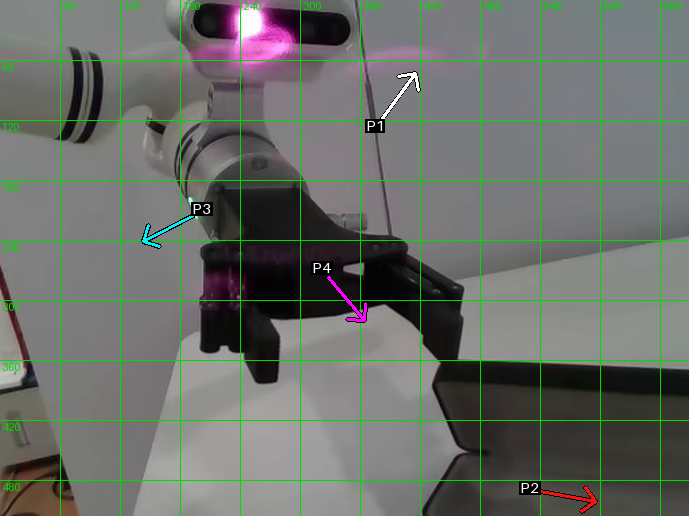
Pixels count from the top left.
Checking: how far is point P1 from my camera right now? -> Approximately 75.2 cm
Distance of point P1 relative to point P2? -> Approximately 44.5 cm
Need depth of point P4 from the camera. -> Approximately 74.5 cm
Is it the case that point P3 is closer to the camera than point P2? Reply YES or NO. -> NO
